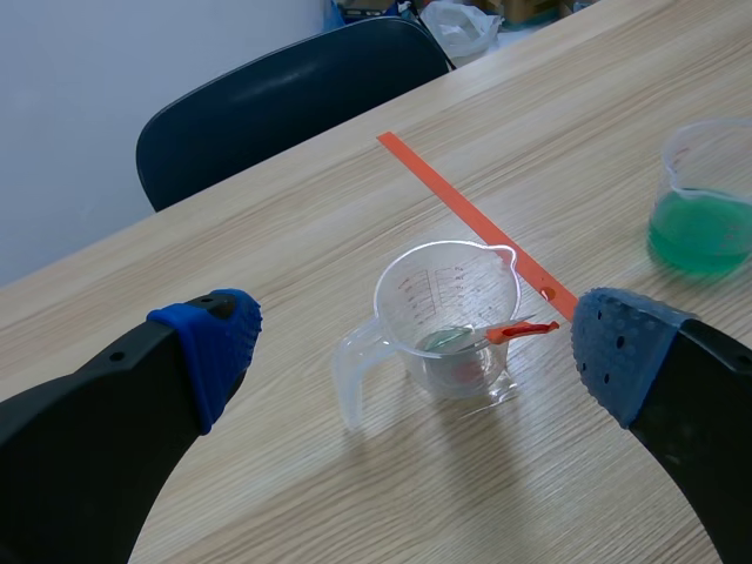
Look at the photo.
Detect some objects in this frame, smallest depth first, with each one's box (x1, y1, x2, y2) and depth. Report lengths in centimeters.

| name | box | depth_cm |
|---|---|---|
| clear plastic measuring cup | [649, 120, 752, 273] | 34.0 |
| clear plastic measuring cup | [333, 241, 521, 429] | 35.2 |
| red tape strip | [377, 132, 577, 322] | 37.8 |
| dark blue chair | [136, 18, 448, 212] | 61.0 |
| white plastic bag | [421, 0, 501, 58] | 198.7 |

